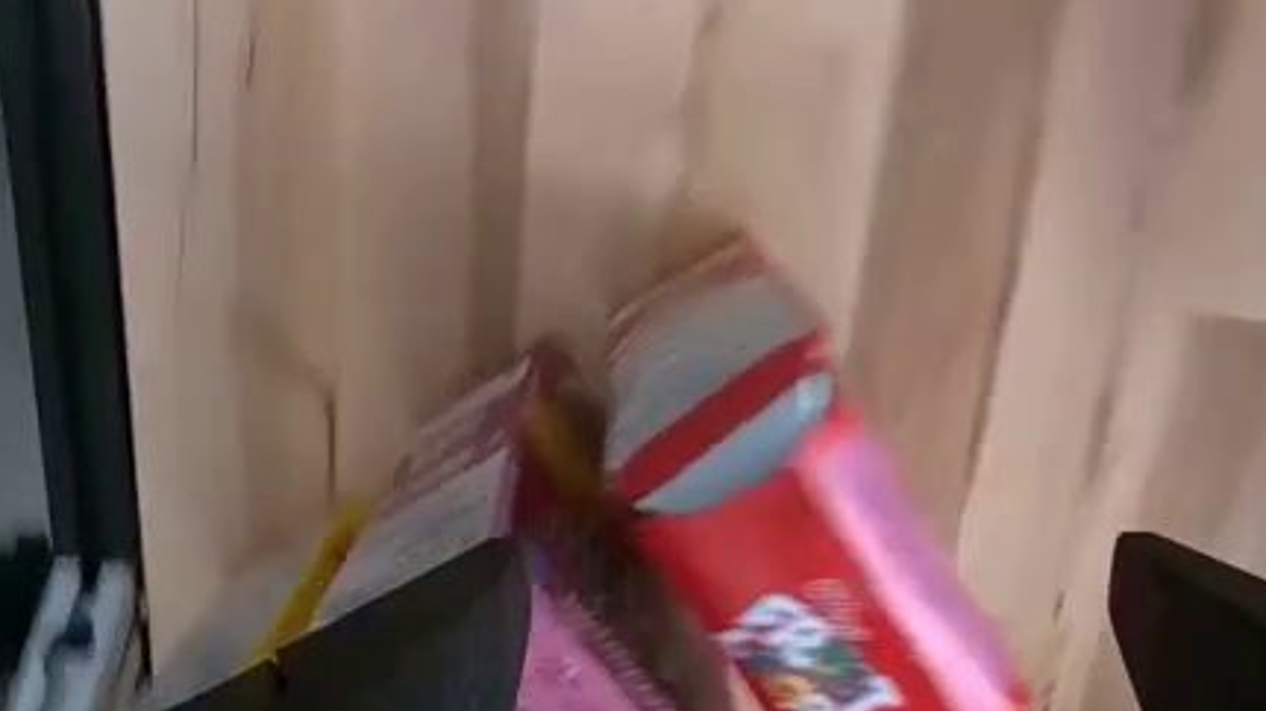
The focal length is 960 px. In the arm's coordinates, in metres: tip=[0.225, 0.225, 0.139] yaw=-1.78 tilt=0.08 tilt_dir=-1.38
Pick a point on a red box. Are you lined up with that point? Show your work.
Red box: at (797, 571)
Spot straight below the gripper: (805, 479)
Gap right in the image: about -0.001 m
Gap up in the image: about -0.014 m
Image right, in the arm's axes = (cos(yaw), sin(yaw)) = (cos(-1.78), sin(-1.78)) = (-0.208, -0.978)
Image up, in the arm's axes = (-sin(yaw), cos(yaw)) = (0.978, -0.208)
Move = gap right * image right + gap up * image up = -0.001 * (-0.208, -0.978) + (-0.014) * (0.978, -0.208) = (-0.013, 0.004) m
New position = tip + move = (0.225, 0.225) + (-0.013, 0.004) = (0.212, 0.229) m
Distance to move = sqrt((-0.013)^2 + 0.004^2) = 0.014 m
Lined up (within 0.02 m)? 0.014 < 0.02, so yes
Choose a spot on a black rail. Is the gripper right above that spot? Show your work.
Black rail: at (63, 262)
Spot straight below the gripper: (805, 479)
Gap right in the image: about -0.165 m
Gap up in the image: about 0.013 m
Image right, in the arm's axes = (cos(yaw), sin(yaw)) = (cos(-1.78), sin(-1.78)) = (-0.208, -0.978)
Image up, in the arm's axes = (-sin(yaw), cos(yaw)) = (0.978, -0.208)
Move = gap right * image right + gap up * image up = -0.165 * (-0.208, -0.978) + 0.013 * (0.978, -0.208) = (0.047, 0.159) m
New position = tip + move = (0.225, 0.225) + (0.047, 0.159) = (0.272, 0.384) m
Distance to move = sqrt(0.047^2 + 0.159^2) = 0.166 m
Lined up (within 0.02 m)? 0.166 >= 0.02, so no
